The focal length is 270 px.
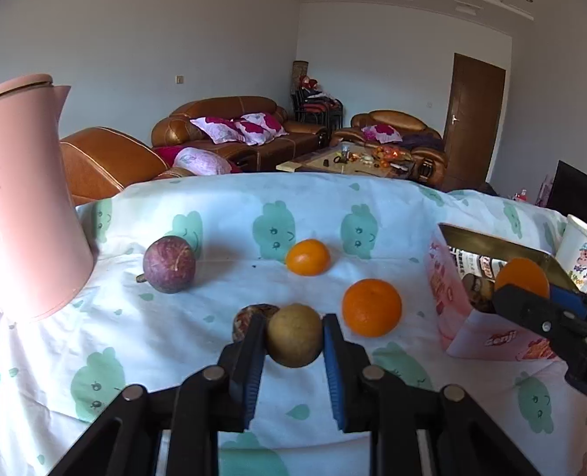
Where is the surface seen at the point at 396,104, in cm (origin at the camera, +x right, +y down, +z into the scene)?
(163.4, -215.0, 369.3)

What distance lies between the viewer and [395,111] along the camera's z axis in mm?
3546

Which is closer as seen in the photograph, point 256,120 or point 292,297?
point 292,297

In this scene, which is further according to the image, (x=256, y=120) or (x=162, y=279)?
(x=256, y=120)

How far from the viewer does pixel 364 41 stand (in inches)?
133.98

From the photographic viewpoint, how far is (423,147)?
3072mm

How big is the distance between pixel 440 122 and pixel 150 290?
14.886 ft

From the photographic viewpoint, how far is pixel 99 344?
0.508 feet

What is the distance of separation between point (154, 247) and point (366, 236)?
218 mm

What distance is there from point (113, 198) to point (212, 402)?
287 millimetres

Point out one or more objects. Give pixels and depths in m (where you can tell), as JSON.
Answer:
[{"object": "white printed mug", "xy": [581, 253]}, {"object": "purple passion fruit", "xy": [168, 264], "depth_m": 0.195}, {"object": "small tan round fruit", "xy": [293, 334], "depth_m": 0.102}, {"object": "tall pink kettle", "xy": [16, 227]}]

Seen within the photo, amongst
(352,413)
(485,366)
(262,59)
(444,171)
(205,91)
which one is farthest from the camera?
(262,59)

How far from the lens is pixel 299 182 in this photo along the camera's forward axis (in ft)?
0.985

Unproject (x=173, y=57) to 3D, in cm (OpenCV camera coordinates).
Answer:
(-118.3, -182.1, 204.3)

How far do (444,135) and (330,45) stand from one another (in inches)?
93.48

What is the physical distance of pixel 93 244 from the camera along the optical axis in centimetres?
26.0

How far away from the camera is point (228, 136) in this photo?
2.171 m

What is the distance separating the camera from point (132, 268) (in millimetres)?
232
